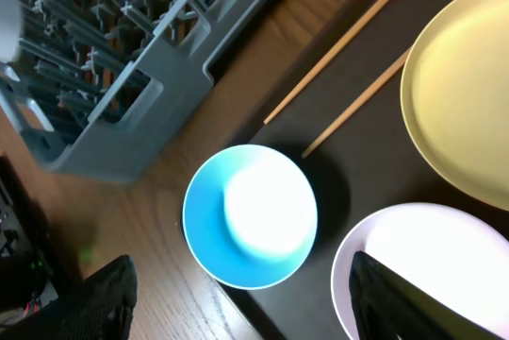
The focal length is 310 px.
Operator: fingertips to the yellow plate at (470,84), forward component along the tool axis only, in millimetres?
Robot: about 180 mm
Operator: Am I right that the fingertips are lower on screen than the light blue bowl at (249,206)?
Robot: yes
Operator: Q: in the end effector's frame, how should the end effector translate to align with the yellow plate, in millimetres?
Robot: right: 187 mm / up: 32 mm
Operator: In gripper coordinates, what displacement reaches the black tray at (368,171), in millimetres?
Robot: right: 114 mm / down: 42 mm / forward: 171 mm
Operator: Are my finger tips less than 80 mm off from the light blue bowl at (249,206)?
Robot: no
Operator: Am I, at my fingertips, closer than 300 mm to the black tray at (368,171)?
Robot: yes
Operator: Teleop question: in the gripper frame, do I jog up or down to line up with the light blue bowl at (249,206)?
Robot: down
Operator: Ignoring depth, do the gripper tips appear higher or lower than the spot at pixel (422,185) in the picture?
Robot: lower
